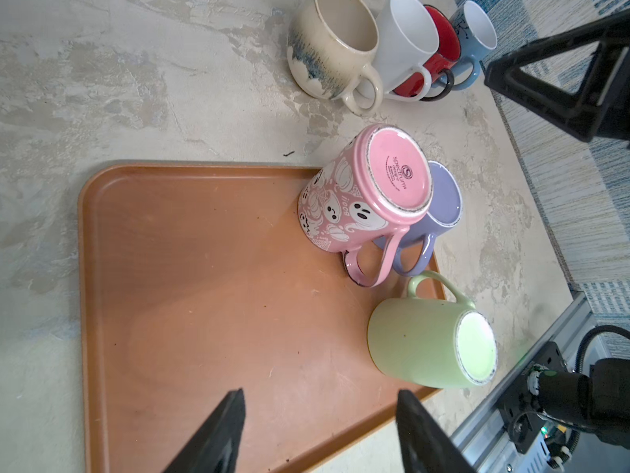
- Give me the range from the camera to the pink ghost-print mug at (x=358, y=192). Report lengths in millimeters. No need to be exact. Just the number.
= 204
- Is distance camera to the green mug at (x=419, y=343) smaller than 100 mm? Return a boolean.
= False
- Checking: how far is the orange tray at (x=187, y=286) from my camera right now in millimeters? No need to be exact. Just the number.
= 235
